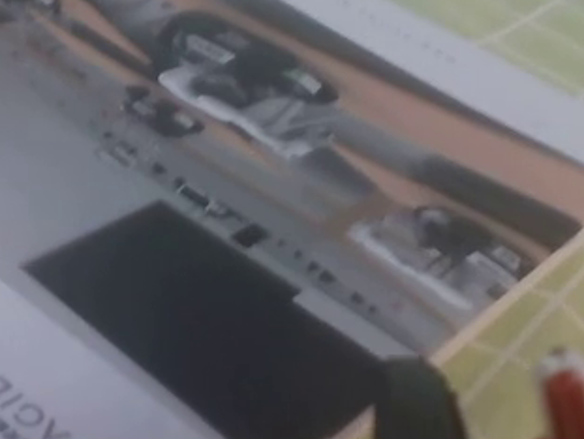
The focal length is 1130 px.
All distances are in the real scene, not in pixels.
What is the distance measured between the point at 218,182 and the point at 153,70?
0.058m

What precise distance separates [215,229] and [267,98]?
0.078 metres

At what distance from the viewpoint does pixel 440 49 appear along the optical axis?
0.415 m

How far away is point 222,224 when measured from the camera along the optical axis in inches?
11.37

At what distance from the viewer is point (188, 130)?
12.67 inches

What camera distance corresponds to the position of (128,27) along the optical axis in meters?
0.362

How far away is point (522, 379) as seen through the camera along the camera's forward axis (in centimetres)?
32.2

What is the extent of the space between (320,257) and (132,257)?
0.164 feet

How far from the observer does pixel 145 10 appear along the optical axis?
376 mm

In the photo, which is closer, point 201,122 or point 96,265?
point 96,265

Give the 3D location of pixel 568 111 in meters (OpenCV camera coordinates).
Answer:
(0.095, -0.037, 0.400)

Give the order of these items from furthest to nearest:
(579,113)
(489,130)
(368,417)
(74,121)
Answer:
1. (579,113)
2. (489,130)
3. (74,121)
4. (368,417)

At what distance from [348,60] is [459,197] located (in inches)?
3.09

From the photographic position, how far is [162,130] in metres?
0.318

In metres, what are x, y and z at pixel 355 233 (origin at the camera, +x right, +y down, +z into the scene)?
(0.017, 0.004, 0.303)

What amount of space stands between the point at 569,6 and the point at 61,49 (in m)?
0.315

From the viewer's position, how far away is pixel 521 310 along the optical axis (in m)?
0.351

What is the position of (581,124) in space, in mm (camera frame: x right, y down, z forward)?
(98, -32, 394)

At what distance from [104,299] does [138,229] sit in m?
0.029

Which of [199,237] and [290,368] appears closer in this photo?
[290,368]

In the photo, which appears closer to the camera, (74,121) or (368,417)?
(368,417)

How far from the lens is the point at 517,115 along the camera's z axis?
388 mm

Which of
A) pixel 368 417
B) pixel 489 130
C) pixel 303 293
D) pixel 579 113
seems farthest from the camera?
pixel 579 113
